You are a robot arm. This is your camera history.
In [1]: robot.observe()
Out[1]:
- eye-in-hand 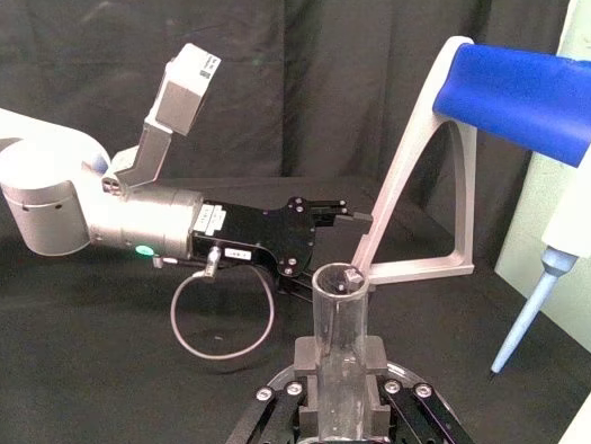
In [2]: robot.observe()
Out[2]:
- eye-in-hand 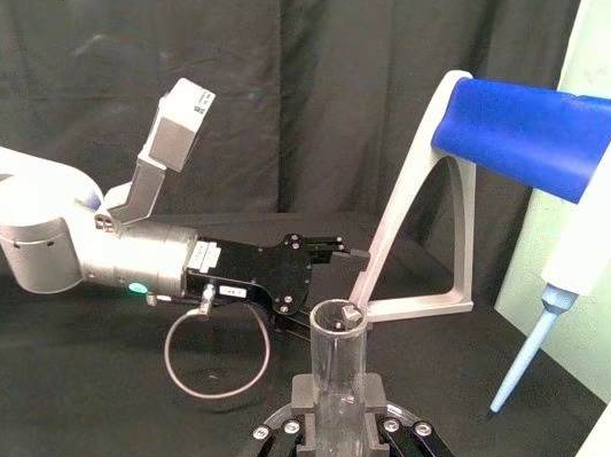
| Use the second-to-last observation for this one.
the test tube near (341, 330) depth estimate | 13 centimetres |
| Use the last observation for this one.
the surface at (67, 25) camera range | 65 centimetres |
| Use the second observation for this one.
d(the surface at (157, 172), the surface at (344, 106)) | 55 centimetres |
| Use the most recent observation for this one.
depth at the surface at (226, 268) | 36 centimetres |
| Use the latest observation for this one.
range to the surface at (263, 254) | 38 centimetres |
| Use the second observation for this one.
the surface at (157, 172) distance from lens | 29 centimetres |
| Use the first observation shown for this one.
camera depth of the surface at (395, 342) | 45 centimetres |
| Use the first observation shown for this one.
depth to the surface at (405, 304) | 50 centimetres |
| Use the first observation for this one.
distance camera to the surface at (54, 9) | 65 centimetres |
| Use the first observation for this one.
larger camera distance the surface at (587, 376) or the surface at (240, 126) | the surface at (240, 126) |
